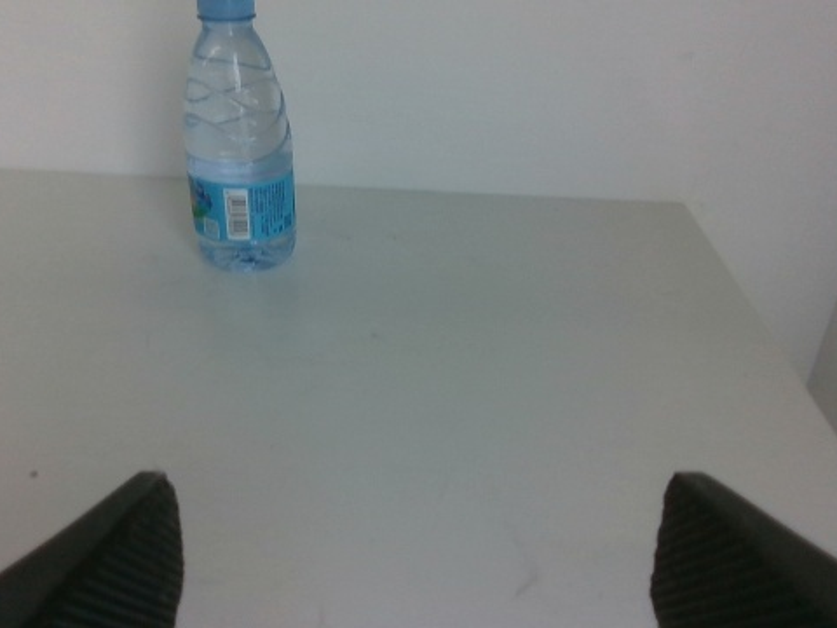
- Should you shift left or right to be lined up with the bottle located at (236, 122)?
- From what I can see, left.
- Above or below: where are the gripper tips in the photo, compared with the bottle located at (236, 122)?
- The gripper tips appear below the bottle located at (236, 122) in the photo.
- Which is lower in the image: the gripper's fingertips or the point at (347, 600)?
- In the image, the point at (347, 600) appears lower than the gripper's fingertips.
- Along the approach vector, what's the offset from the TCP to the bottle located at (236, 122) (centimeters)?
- About 38.5 cm.
